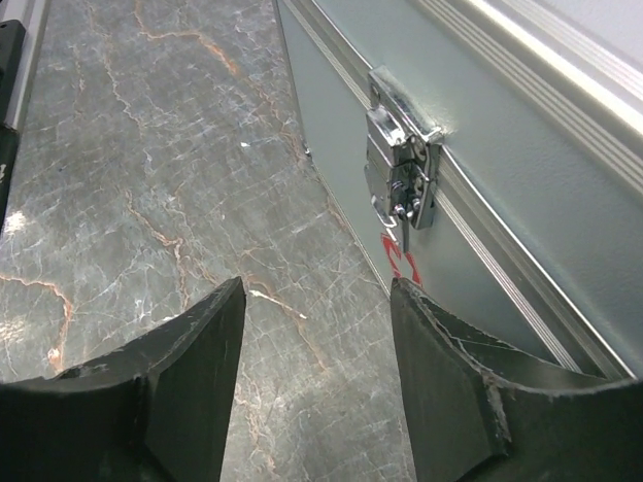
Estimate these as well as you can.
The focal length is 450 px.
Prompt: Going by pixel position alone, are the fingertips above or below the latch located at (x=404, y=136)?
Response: The fingertips appear below the latch located at (x=404, y=136) in the photo.

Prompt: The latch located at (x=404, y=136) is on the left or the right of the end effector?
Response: Going by the photo, right.

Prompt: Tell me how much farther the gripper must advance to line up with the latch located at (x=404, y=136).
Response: 2.0 cm.

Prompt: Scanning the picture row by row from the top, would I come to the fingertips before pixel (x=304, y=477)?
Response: Yes.

